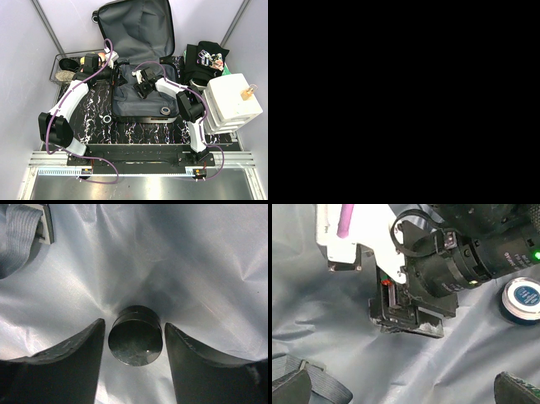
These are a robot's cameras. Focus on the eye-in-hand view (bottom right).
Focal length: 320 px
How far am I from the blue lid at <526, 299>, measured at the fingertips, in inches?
My estimate: 12.9 in.
